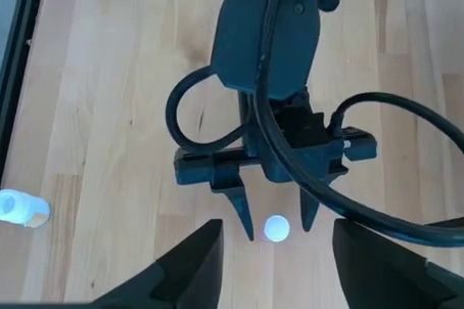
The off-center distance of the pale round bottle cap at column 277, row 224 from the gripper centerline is 2.3 centimeters to the right.
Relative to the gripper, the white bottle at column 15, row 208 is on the left.
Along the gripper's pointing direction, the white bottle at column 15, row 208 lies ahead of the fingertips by 20.5 centimeters.
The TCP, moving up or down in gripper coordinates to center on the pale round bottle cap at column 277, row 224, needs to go 10.7 centimeters down.
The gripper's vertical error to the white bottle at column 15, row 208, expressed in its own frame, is 8.7 centimeters down.
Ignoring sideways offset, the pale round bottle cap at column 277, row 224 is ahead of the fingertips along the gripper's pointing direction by 20.8 centimeters.
